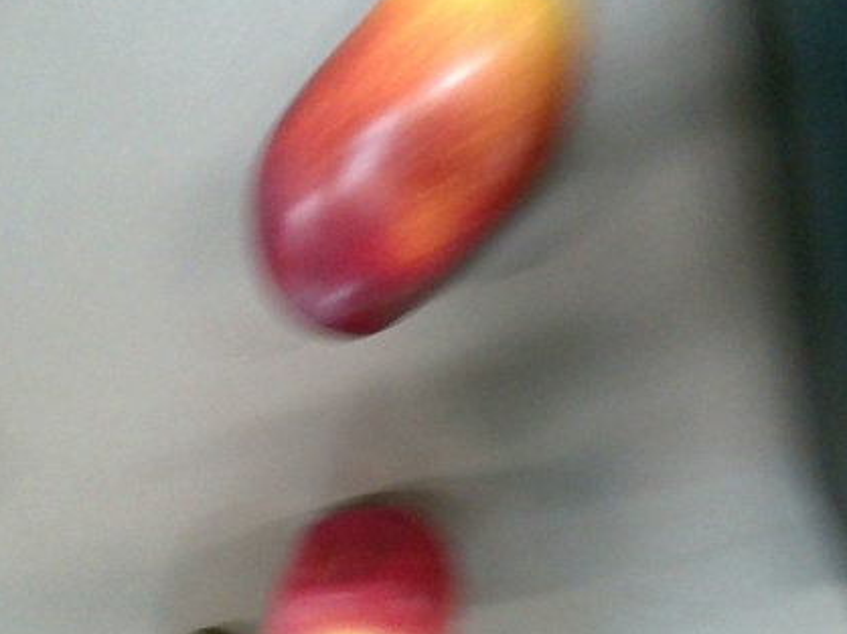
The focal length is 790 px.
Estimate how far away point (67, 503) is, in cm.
31.0
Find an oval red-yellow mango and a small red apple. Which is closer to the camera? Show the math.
Oval red-yellow mango: pixel (416, 126), depth ≈ 19.0 cm
Small red apple: pixel (359, 612), depth ≈ 25.6 cm
Comparison: 19.0 < 25.6
Closer to the camera: oval red-yellow mango
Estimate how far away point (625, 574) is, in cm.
32.5
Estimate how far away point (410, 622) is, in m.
0.259
